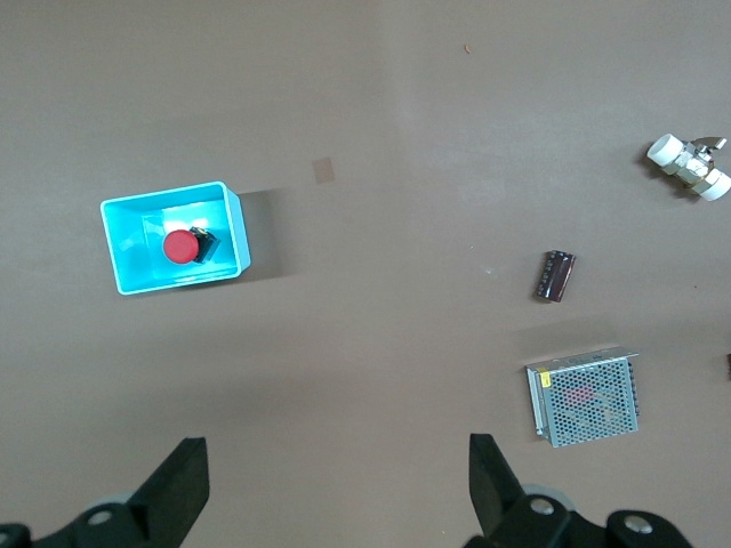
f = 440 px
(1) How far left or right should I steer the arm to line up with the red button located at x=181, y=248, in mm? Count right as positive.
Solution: -198
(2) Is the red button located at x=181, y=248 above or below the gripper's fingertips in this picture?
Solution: above
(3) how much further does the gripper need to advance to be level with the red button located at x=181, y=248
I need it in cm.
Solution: 33.0
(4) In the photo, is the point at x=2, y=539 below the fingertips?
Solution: yes
